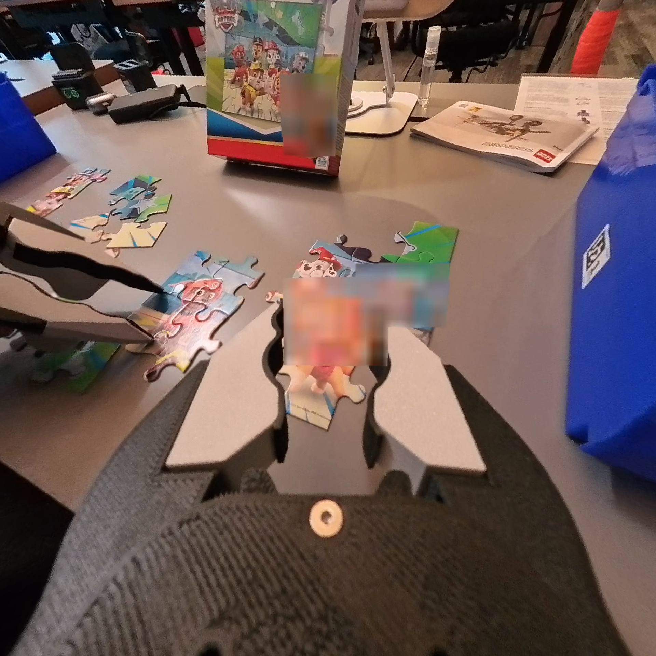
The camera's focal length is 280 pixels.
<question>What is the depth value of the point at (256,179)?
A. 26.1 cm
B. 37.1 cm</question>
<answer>B. 37.1 cm</answer>
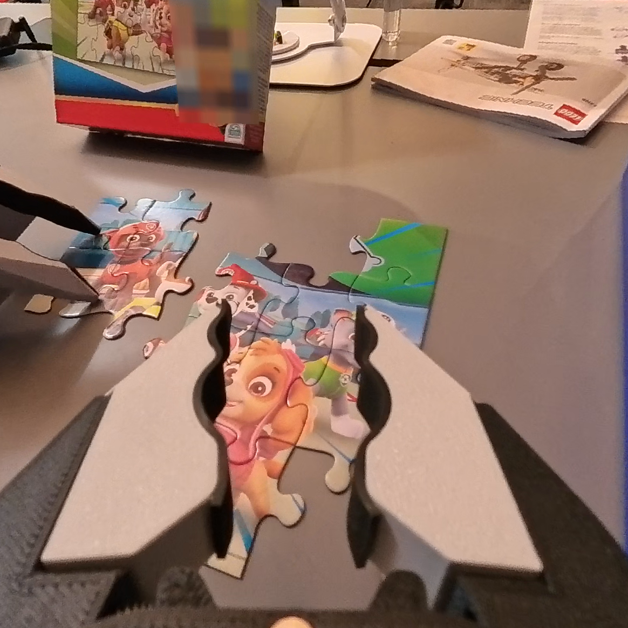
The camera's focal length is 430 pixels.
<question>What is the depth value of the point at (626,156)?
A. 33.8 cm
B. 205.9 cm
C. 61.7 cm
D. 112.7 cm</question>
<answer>A. 33.8 cm</answer>
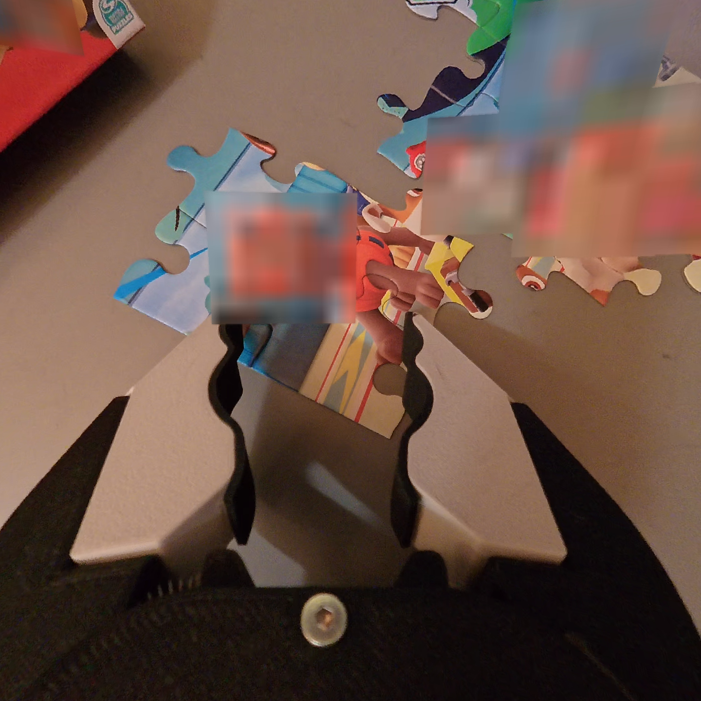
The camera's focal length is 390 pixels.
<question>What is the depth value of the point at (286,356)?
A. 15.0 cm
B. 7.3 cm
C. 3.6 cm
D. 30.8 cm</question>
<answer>A. 15.0 cm</answer>
